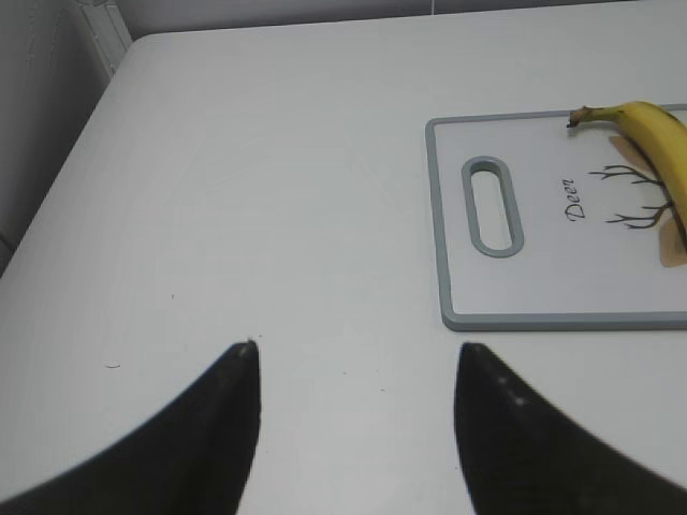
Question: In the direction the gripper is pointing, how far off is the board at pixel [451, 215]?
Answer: 31.9cm

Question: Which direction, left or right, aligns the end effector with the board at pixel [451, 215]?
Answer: right

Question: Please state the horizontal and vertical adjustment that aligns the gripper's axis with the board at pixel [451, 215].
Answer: right by 8.4cm, down by 6.2cm

